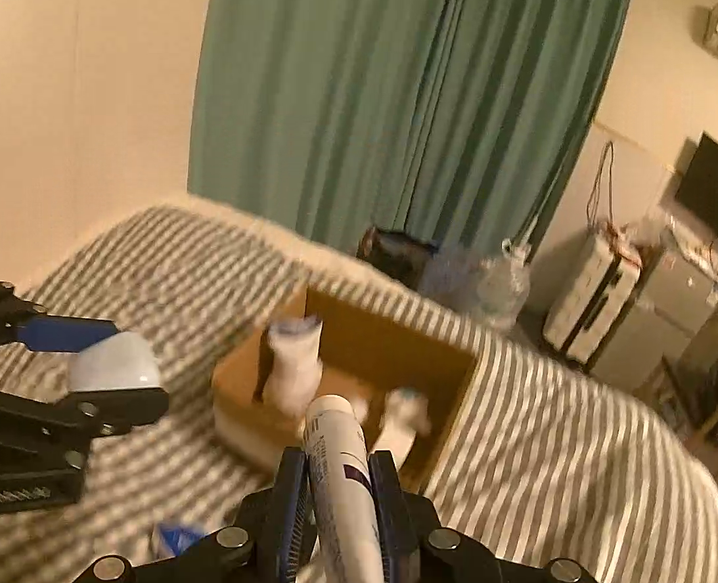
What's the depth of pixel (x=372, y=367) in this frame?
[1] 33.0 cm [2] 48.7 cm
2
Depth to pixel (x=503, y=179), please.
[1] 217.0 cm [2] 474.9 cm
1
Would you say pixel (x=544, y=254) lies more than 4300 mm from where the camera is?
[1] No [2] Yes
1
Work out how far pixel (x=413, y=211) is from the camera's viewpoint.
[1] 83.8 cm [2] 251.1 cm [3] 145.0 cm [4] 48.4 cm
2
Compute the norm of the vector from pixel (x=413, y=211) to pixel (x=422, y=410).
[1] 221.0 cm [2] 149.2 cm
1
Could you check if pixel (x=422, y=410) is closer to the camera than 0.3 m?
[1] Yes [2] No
2
